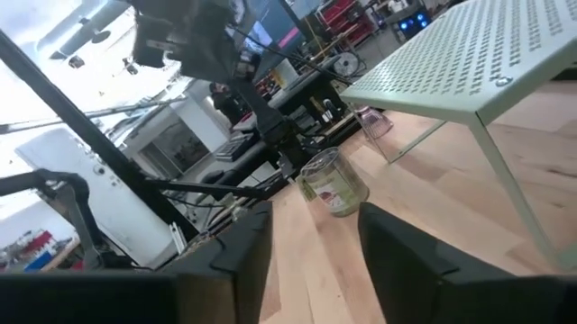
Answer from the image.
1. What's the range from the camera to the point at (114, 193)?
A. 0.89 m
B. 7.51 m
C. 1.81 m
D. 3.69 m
D
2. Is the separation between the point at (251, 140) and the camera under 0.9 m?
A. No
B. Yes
A
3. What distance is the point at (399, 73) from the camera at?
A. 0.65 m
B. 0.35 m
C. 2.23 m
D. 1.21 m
B
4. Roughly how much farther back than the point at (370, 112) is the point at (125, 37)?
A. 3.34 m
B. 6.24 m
A
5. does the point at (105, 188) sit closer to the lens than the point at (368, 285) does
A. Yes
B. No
B
